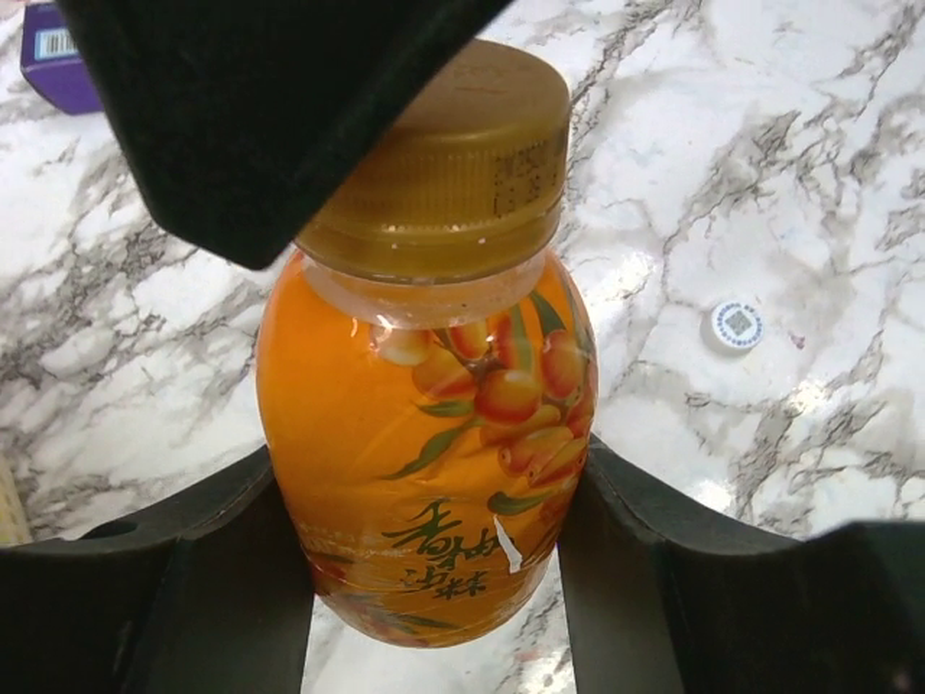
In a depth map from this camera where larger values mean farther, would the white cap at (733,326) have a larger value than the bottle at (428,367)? Yes
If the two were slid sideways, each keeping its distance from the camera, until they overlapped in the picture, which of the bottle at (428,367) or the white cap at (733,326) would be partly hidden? The white cap
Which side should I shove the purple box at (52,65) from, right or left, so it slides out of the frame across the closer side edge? Right
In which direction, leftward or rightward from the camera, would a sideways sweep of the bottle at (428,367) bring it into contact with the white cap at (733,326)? Rightward
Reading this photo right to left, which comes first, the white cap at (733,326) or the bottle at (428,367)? The white cap
